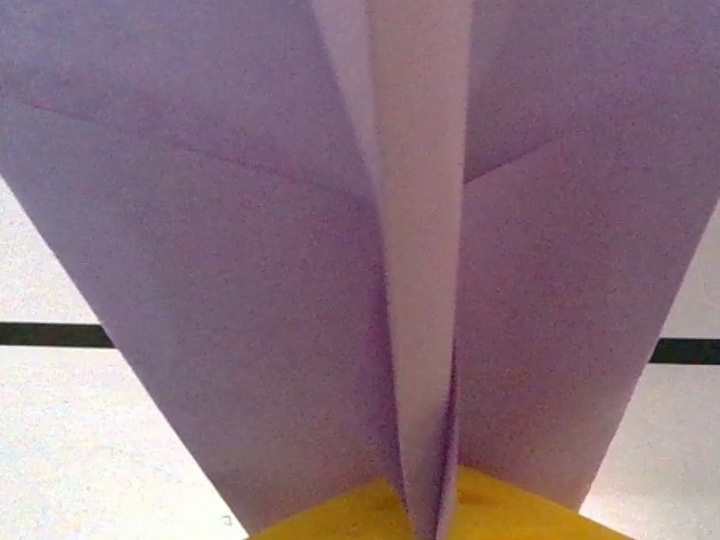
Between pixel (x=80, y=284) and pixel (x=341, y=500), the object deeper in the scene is pixel (x=80, y=284).
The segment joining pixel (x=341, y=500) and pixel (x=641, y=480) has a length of 4.7cm.
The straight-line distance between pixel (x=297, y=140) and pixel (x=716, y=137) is 5.7cm.
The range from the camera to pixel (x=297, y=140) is 8.9cm.
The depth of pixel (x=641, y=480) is 9.2cm.
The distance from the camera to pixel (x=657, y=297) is 8.6cm.
